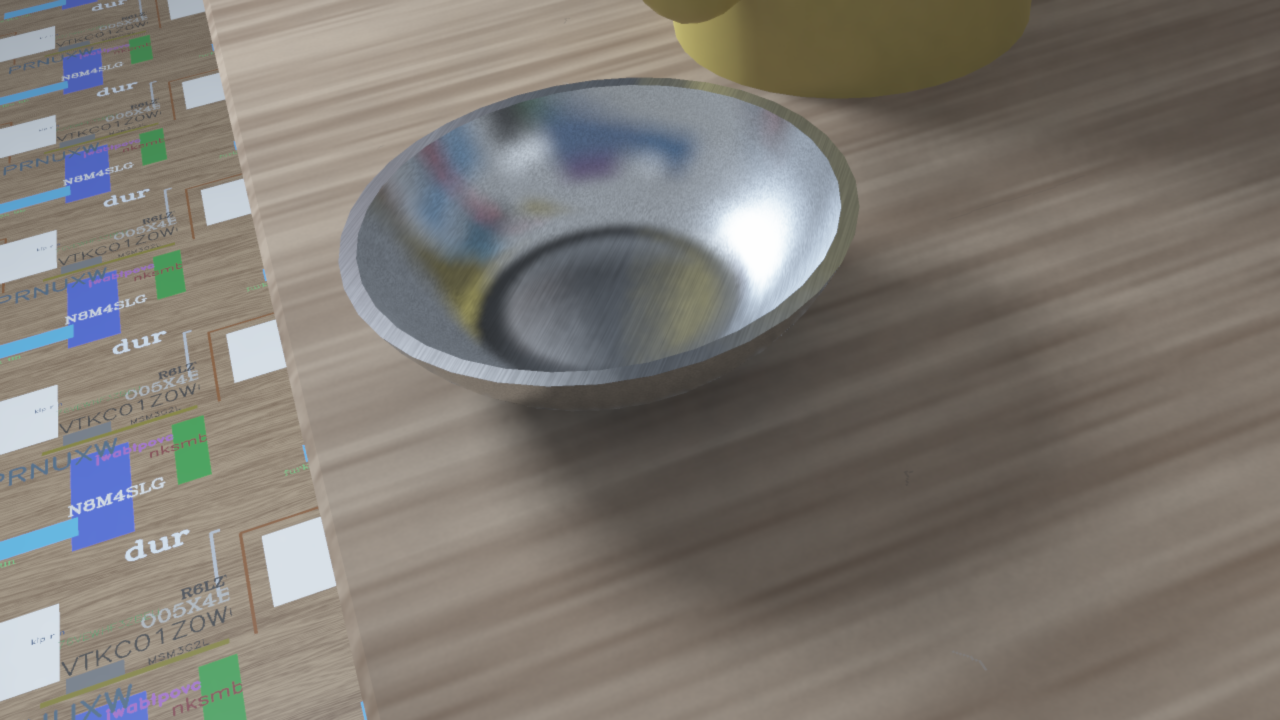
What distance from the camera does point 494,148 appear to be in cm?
24.1

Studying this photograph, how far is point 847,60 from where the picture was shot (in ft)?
0.887

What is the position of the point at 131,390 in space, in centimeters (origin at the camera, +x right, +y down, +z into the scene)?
(-55.9, 3.4, 136.2)

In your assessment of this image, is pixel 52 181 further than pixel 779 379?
Yes

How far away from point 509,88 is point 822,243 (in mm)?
117

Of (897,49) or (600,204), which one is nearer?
(600,204)

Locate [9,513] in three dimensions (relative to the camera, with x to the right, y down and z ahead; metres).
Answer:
(-0.630, 0.153, 1.239)

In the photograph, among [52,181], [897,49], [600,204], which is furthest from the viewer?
[52,181]

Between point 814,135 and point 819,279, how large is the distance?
0.136ft

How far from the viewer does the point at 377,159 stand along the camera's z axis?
0.912 ft

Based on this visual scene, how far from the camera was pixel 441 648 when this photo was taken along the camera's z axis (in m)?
0.177

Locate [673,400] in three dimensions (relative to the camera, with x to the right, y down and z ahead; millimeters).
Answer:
(6, 7, 210)

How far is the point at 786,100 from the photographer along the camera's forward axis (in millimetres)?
279

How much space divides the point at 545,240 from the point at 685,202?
0.028 metres

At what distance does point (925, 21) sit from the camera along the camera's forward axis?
266mm

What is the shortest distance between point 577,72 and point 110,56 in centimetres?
192.9

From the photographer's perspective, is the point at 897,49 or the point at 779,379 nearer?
the point at 779,379

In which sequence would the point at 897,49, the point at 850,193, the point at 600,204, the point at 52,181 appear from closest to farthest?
the point at 850,193 → the point at 600,204 → the point at 897,49 → the point at 52,181

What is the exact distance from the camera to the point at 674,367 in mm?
180

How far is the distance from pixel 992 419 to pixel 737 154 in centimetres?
7.2

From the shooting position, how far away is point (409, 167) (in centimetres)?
23.0

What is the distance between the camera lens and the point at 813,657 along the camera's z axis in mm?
170

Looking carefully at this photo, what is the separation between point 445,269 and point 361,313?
0.113 ft
